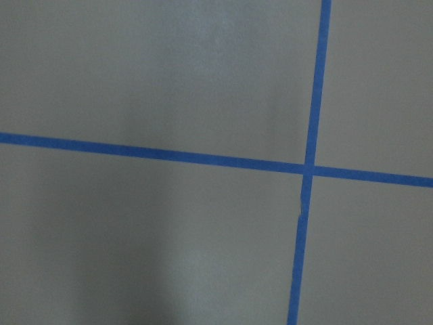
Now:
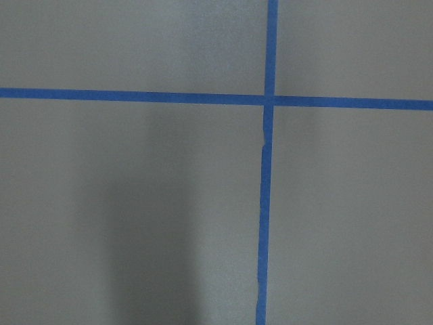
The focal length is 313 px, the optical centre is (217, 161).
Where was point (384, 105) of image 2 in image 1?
[417, 183]
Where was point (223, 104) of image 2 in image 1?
[263, 171]
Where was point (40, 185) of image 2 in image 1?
[62, 244]
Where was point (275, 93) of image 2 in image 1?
[316, 164]
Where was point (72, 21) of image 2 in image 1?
[111, 72]
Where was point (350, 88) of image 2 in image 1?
[387, 164]
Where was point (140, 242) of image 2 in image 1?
[166, 309]
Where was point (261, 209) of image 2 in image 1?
[293, 280]
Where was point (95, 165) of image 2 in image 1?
[125, 226]
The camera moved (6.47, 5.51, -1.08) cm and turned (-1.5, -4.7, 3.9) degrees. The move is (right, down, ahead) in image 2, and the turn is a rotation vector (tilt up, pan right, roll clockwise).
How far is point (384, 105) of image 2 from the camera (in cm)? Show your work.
Match in image 1: (417, 183)
Lens distortion: small
Without the rotation = (417, 183) rotated by (1.5, 4.7, -3.9) degrees = (456, 160)
Shift in x = 456 - 384 = 72 px
Pixels from centre = 456 - 217 = 239 px
Depth = (focal length × move right - pixels from centre × move ahead) / shift = (313 × 6.47 - 239 × (-1.08)) / 72 = (2025.11 - (-258.12)) / 72 = 2283.23 / 72 = 31.7 cm
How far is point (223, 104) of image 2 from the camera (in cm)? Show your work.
Match in image 1: (263, 171)
Lens distortion: small
Without the rotation = (263, 171) rotated by (1.5, 4.7, -3.9) degrees = (290, 159)
Shift in x = 290 - 223 = 67 px
Pixels from centre = 290 - 217 = 73 px
Depth = (focal length × move right - pixels from centre × move ahead) / shift = (313 × 6.47 - 73 × (-1.08)) / 67 = (2025.11 - (-78.84)) / 67 = 2103.95 / 67 = 31.4 cm
